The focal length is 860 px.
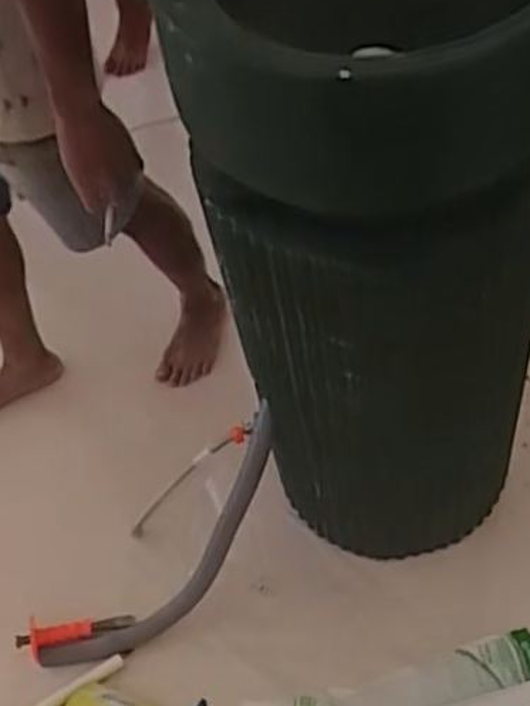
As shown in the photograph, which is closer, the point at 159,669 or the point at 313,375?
the point at 313,375

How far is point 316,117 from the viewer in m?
0.746

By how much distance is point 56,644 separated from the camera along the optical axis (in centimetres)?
136.2

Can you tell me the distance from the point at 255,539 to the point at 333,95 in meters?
0.869

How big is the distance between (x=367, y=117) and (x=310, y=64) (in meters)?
0.064

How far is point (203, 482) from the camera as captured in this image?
5.095 ft

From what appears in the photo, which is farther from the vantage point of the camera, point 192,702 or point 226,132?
point 192,702

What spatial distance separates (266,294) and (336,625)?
63.4 centimetres

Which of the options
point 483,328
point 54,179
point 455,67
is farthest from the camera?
point 54,179

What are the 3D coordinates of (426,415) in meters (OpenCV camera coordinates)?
(0.206, 0.080, 1.088)

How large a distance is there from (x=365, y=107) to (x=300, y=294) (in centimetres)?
23.3

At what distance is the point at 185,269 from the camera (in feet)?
5.076

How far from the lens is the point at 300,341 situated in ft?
3.251

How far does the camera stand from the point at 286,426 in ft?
3.859

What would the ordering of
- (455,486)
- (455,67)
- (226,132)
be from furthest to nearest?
(455,486)
(226,132)
(455,67)

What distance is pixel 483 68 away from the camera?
0.720 meters

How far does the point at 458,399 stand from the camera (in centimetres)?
107.2

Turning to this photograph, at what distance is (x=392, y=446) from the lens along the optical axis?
1142 millimetres

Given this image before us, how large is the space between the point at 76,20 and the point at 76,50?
35 millimetres

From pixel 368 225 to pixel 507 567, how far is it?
30.45 inches

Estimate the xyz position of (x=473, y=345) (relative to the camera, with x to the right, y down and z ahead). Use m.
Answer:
(0.237, -0.007, 0.979)

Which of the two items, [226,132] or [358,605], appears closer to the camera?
[226,132]

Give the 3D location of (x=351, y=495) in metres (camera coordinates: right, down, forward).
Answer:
(0.128, 0.211, 1.261)
